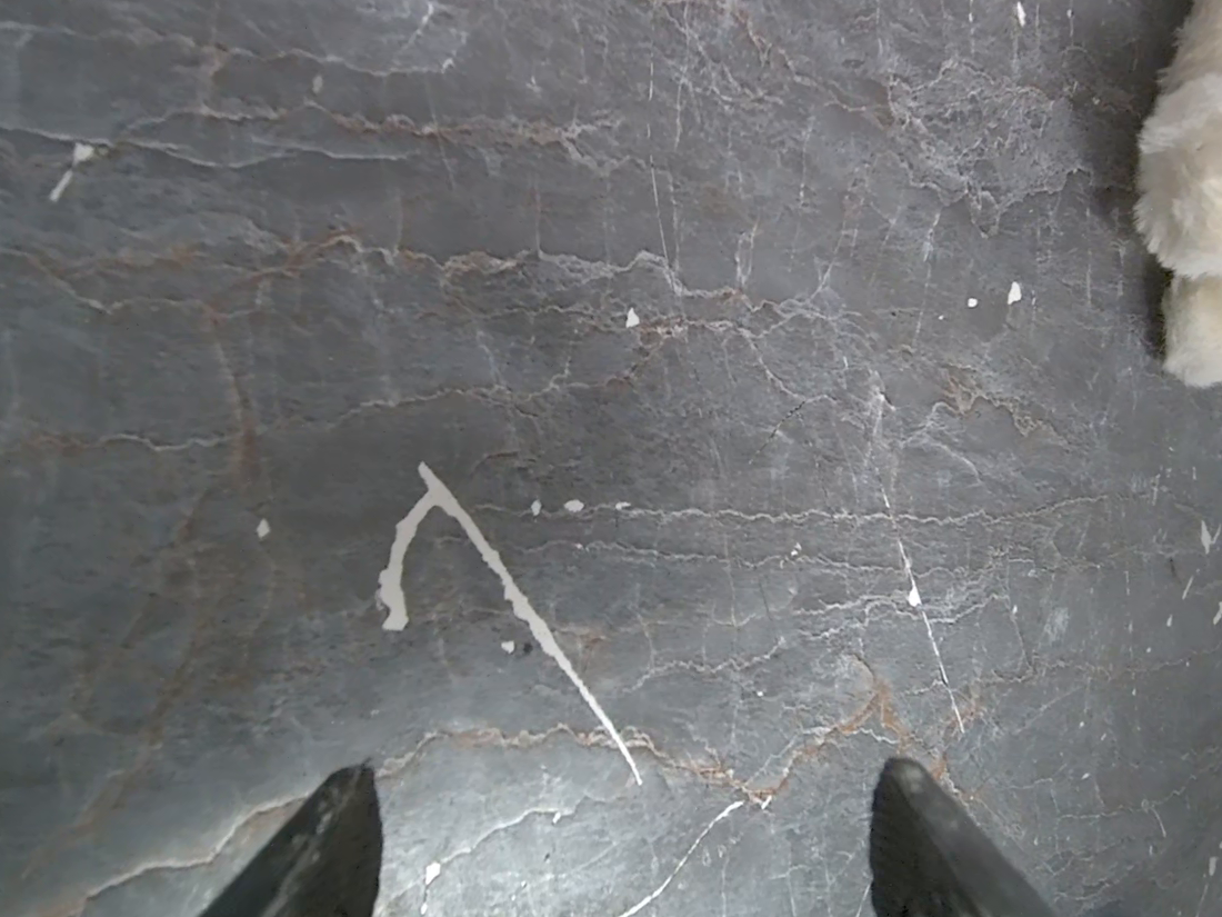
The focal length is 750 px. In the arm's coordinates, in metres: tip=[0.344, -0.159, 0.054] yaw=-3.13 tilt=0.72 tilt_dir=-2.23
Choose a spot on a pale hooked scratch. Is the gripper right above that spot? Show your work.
Pale hooked scratch: at (438, 496)
Going straight down, the gripper lands at: (515, 718)
Error right in the picture ≈ -0.015 m
Error up in the picture ≈ 0.037 m
Picture right, in the arm's axes = (cos(yaw), sin(yaw)) = (cos(-3.13), sin(-3.13)) = (-1.000, -0.012)
Picture up, in the arm's axes = (-sin(yaw), cos(yaw)) = (0.012, -1.000)
Move = error right · picture right + error up · picture up = -0.015 · (-1.000, -0.012) + 0.037 · (0.012, -1.000) = (0.015, -0.037) m
Target = tip + move = (0.344, -0.159) + (0.015, -0.037) = (0.359, -0.196) m
Length of the move = √(0.015² + (-0.037)²) = 0.040 m
Lined up (within 0.02 m)? 0.040 ≥ 0.02, so no
